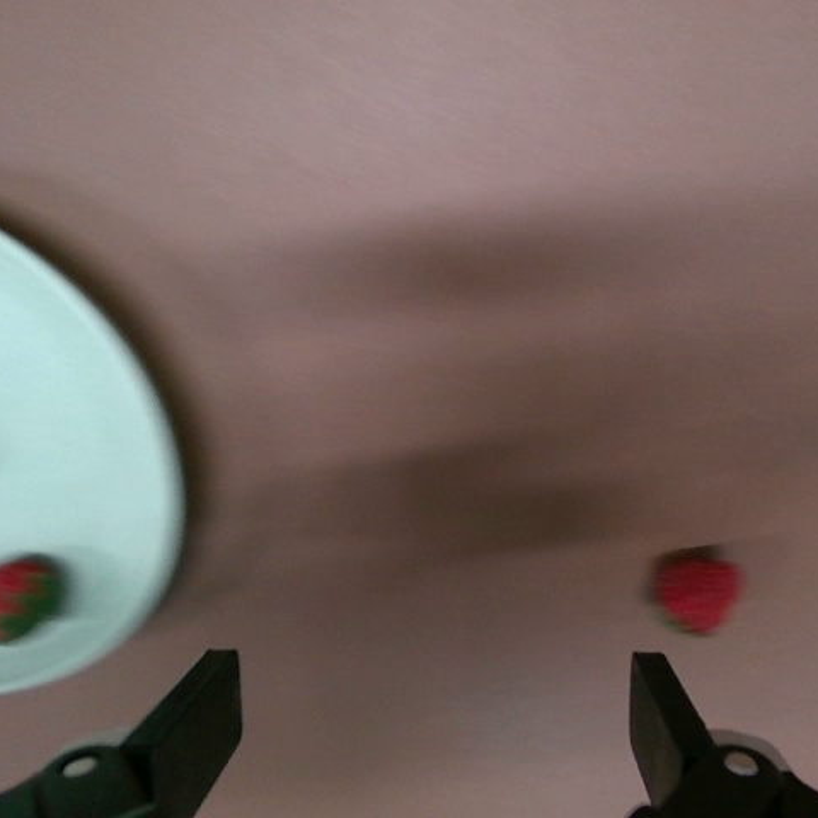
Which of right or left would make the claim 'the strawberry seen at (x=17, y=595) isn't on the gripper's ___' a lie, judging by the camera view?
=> left
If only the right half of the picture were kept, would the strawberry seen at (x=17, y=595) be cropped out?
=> yes
